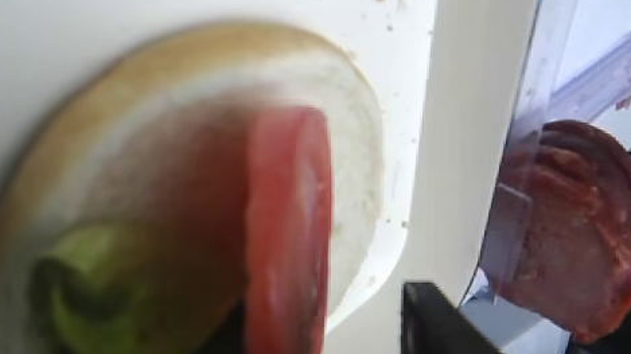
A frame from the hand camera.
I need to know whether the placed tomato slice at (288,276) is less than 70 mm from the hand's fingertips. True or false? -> true
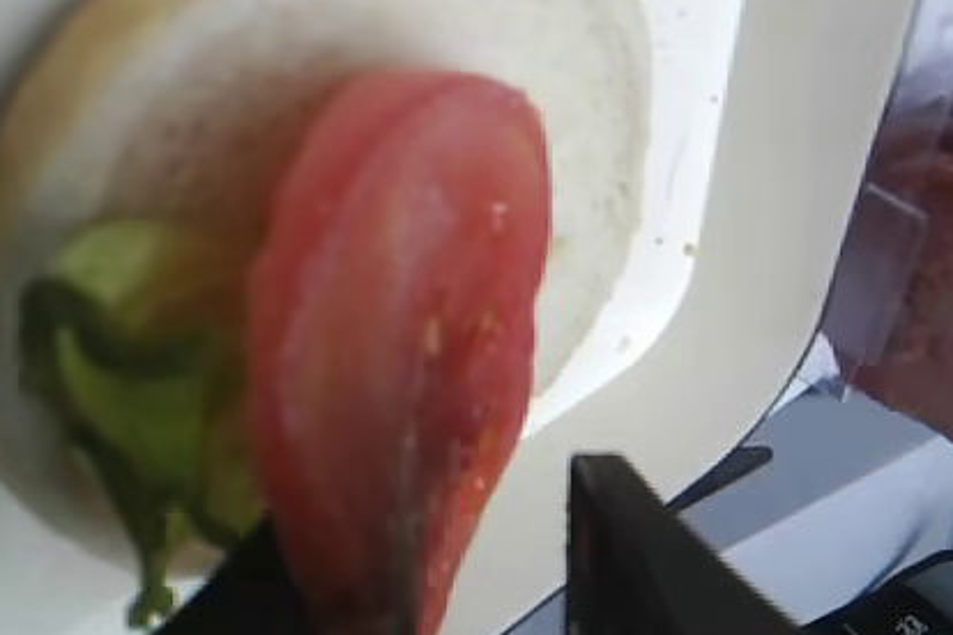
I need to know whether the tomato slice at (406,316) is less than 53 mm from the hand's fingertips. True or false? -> true
